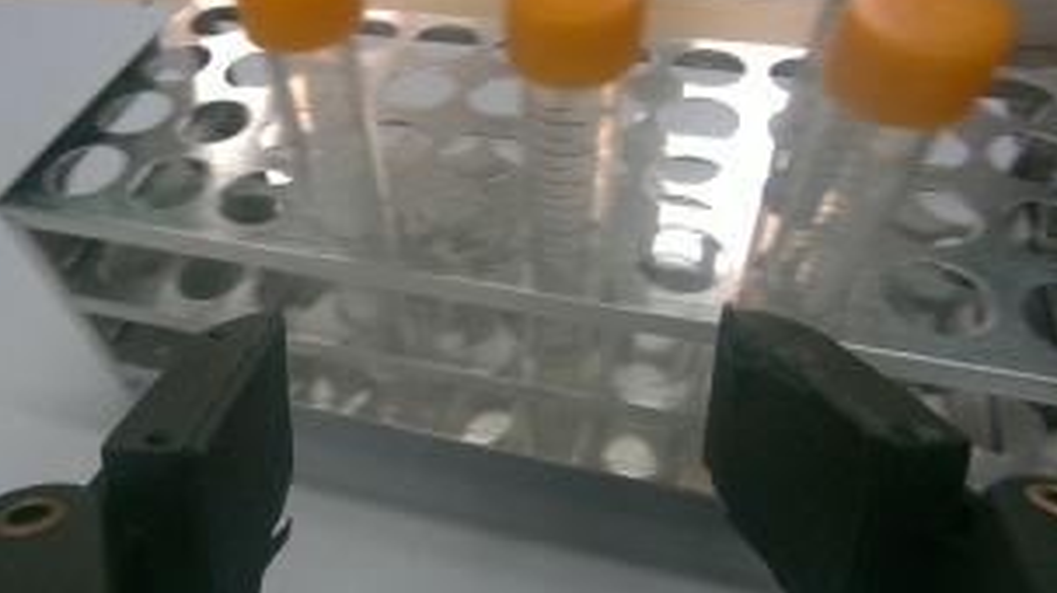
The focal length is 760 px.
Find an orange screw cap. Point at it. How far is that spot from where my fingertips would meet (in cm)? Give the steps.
Where the fingertips would meet: pixel (505, 417), depth ≈ 11.2 cm
Orange screw cap: pixel (926, 29), depth ≈ 9.6 cm
Forward = object depth - fingertip depth = 9.6 - 11.2 = -1.6 cm
Right of the fingertips ≈ 5.2 cm
Down from the fingertips ≈ -5.0 cm
Distance = √(forward² + right² + down²) = √((-1.6)² + 5.2² + (-5.0)²) = 7.4 cm
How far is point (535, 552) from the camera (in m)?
0.192
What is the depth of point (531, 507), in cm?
19.9
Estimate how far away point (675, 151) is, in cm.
17.1
